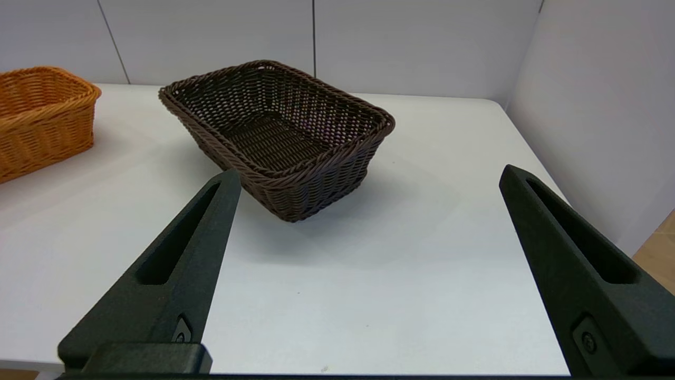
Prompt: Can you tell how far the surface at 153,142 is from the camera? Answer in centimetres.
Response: Roughly 57.7 cm

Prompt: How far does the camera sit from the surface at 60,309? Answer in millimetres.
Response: Roughly 333 mm

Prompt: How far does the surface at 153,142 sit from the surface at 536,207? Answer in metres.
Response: Roughly 0.593 m

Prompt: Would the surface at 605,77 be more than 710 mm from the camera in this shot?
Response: No

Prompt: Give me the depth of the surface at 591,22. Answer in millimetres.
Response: Roughly 480 mm

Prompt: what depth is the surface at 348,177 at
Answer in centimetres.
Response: Roughly 43.6 cm

